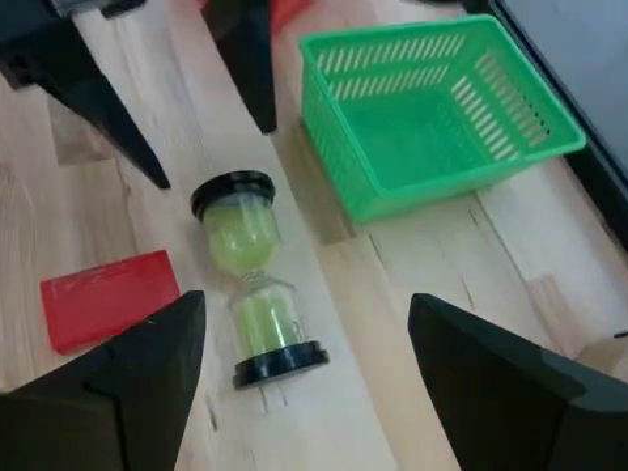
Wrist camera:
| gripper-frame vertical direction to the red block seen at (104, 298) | down |
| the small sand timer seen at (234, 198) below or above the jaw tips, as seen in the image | above |
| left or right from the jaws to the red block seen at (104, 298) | left |
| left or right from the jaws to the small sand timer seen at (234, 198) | left |
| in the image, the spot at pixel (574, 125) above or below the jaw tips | above |
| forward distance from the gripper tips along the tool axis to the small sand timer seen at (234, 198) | 11.3 centimetres |
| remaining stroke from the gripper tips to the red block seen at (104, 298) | 8.6 centimetres |
